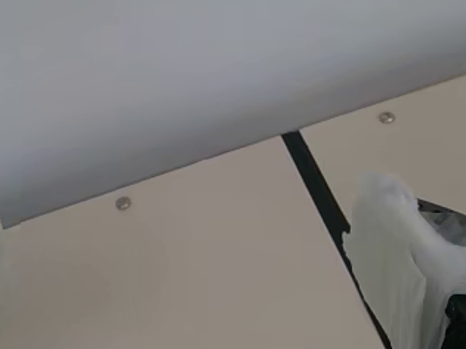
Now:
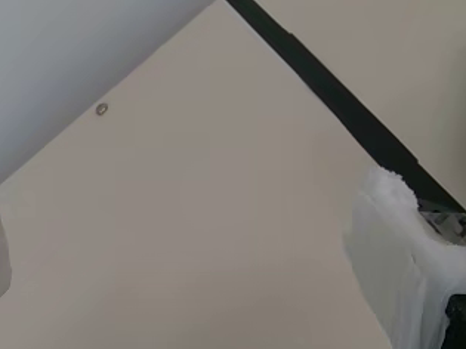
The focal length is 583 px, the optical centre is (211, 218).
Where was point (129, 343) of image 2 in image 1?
out of view
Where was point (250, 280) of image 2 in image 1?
out of view
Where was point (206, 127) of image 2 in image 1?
[246, 292]
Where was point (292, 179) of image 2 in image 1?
out of view
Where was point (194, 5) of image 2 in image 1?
[245, 124]
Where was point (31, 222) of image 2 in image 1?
[19, 309]
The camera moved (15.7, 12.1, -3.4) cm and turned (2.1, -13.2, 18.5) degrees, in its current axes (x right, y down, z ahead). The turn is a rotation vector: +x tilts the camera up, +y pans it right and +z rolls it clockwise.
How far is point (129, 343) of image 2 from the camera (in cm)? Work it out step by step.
Same point in image 1: out of view, so can't triangulate
Estimated depth ≈ 41.4 cm
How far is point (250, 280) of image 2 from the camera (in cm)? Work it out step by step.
Same point in image 1: out of view, so can't triangulate
Estimated depth ≈ 38.6 cm
